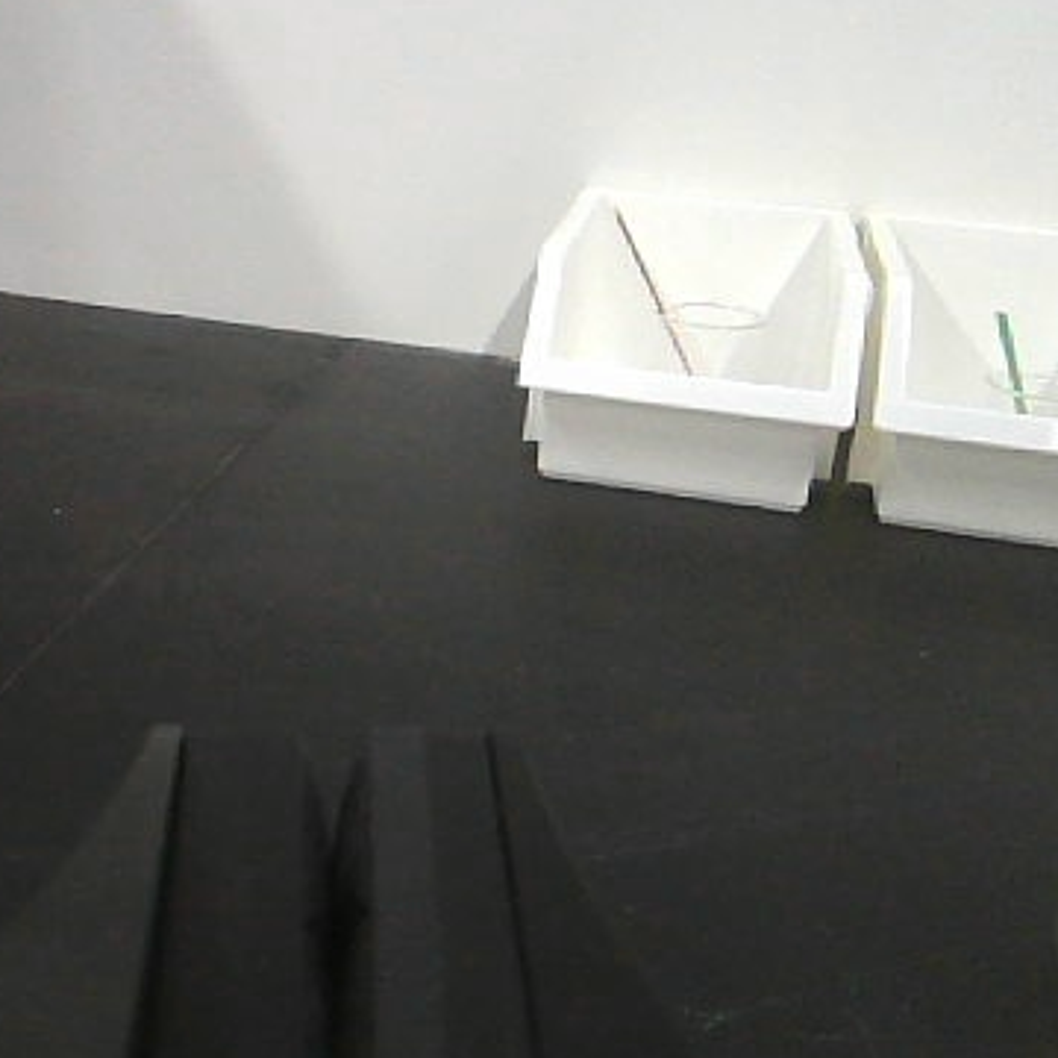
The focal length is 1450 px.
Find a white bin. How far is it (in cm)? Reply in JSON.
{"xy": [721, 395], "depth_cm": 68.4}
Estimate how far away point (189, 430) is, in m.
0.76
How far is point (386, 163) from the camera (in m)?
0.91
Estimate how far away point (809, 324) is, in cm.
76.0
